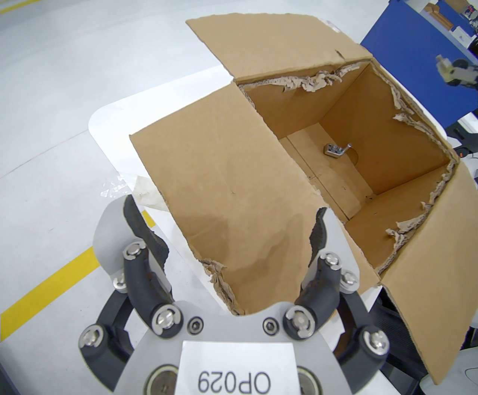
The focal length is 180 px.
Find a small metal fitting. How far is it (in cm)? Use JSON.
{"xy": [336, 149], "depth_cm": 38.5}
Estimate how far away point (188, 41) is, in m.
1.41
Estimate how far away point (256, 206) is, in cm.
15.1
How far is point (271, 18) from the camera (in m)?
0.25
